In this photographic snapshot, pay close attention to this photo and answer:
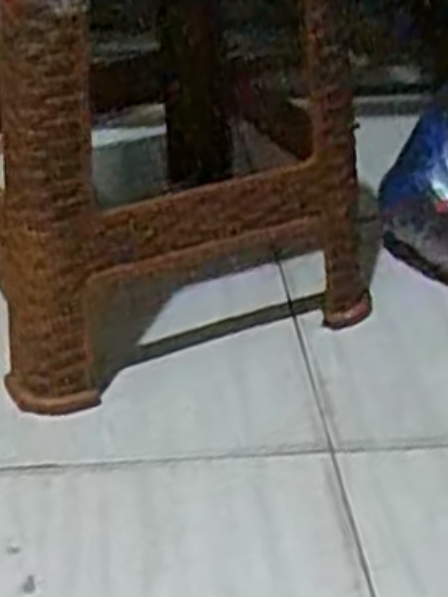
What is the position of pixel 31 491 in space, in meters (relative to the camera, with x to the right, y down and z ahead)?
(-0.152, 0.152, 0.850)

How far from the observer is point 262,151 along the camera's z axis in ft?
3.143

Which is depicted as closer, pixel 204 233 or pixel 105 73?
pixel 105 73

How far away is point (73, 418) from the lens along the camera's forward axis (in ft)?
3.137

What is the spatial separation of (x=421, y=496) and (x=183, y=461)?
19.6cm

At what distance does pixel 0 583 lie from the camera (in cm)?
76.9

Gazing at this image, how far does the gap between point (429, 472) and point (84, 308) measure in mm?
328

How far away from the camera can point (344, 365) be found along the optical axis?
0.999 metres

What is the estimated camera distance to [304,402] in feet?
3.145

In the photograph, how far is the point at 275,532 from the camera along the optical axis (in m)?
0.831

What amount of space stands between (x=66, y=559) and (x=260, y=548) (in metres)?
0.145

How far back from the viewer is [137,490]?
86.9 cm

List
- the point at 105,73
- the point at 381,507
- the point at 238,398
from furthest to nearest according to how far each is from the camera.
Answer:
1. the point at 238,398
2. the point at 381,507
3. the point at 105,73

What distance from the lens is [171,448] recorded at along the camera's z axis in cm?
91.2

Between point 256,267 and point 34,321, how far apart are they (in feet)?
0.848

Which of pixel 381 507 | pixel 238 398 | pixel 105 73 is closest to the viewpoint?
pixel 105 73

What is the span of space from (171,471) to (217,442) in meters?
0.055

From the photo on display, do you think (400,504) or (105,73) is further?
(400,504)

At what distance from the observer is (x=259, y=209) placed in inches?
39.68

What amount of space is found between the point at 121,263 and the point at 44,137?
0.154 metres

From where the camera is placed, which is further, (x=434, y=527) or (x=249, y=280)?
(x=249, y=280)

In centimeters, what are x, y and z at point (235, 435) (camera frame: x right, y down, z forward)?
(0.9, 11.8, 93.4)

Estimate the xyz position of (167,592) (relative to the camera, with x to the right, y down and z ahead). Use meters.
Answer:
(-0.040, 0.210, 0.774)
